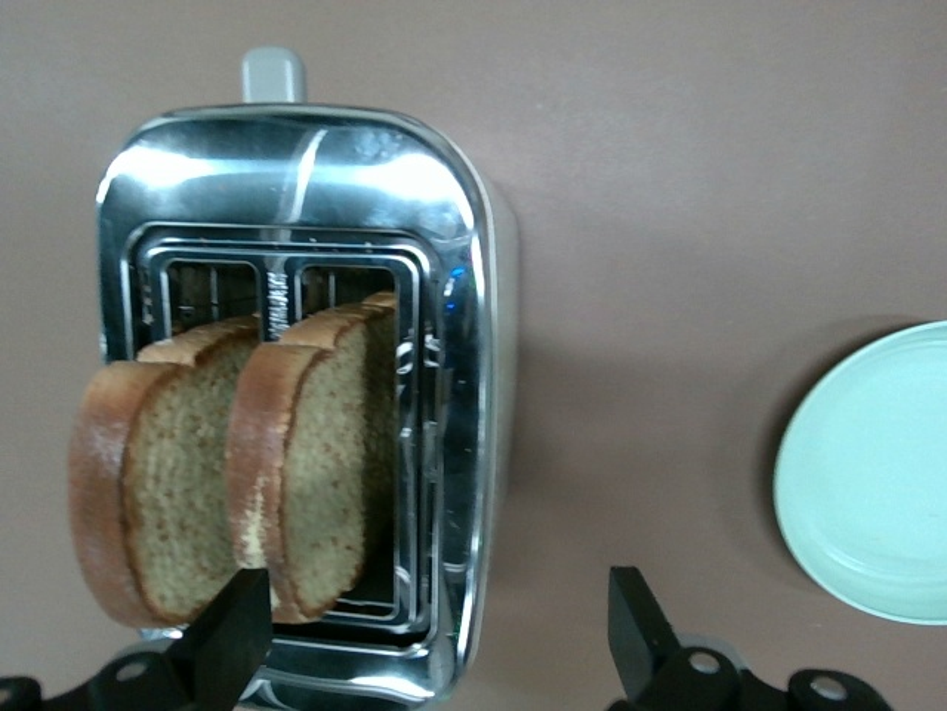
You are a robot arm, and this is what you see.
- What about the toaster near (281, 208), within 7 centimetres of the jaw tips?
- nope
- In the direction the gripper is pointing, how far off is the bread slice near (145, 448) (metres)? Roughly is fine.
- Still 0.02 metres.
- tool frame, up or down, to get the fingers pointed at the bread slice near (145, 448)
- To aim directly at the bread slice near (145, 448), the end effector must shift, in its own frame, up.
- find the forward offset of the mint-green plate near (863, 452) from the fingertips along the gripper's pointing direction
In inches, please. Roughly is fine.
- Looks like 8 inches.
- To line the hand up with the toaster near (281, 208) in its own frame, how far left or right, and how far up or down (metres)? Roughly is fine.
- In the end effector's frame, pointing the fingers straight at the toaster near (281, 208) calls for a shift of 0.06 metres left and 0.11 metres up.
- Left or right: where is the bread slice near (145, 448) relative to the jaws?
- Left, judging by the image.
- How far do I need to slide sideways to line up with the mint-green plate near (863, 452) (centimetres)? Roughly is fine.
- Roughly 26 centimetres right for the mint-green plate near (863, 452).
